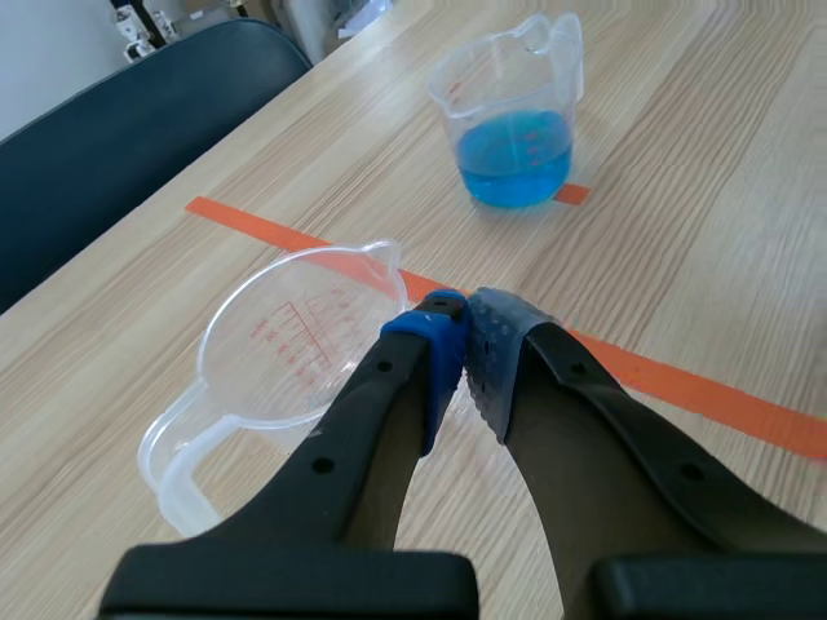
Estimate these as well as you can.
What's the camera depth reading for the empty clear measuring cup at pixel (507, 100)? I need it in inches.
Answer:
Roughly 14.3 inches
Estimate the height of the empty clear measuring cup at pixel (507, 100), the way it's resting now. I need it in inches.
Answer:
Roughly 3.4 inches
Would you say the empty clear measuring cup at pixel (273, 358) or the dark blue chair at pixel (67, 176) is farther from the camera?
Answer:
The dark blue chair
